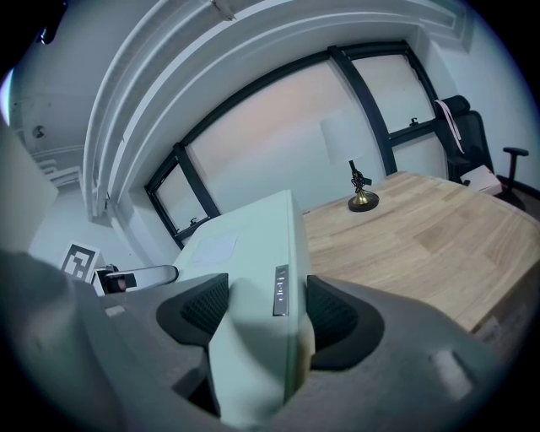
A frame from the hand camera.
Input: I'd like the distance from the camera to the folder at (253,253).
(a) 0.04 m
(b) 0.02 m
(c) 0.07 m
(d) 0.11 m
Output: (d)
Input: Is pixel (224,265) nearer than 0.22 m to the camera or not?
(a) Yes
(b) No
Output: (a)
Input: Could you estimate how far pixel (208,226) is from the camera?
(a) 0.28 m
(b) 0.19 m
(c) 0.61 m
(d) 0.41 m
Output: (b)
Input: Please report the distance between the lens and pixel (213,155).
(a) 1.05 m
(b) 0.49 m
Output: (a)
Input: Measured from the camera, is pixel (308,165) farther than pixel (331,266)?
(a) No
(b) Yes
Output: (b)
